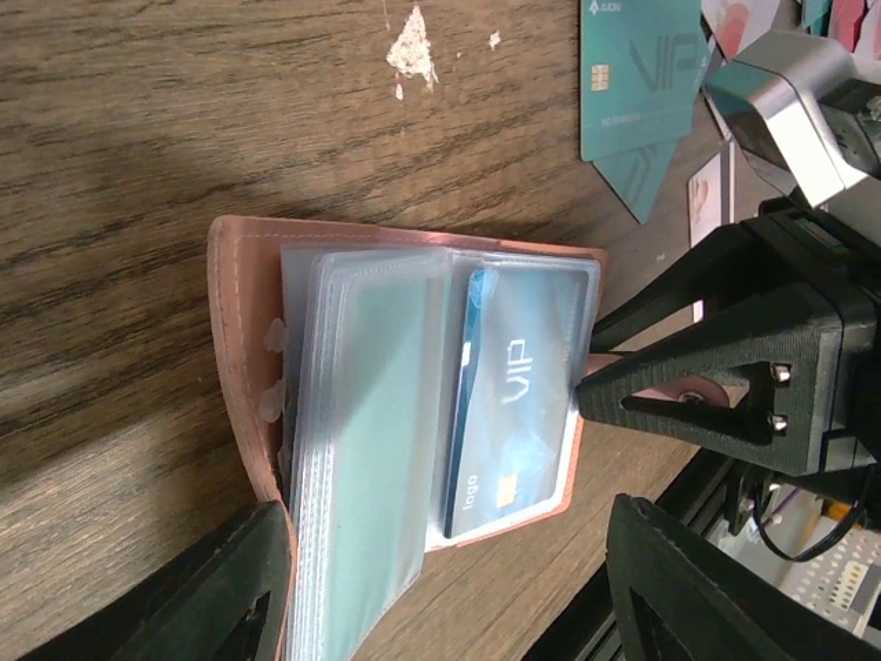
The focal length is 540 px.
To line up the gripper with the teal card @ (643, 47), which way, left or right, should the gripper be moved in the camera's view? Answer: right
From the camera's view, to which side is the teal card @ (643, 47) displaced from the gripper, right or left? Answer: right
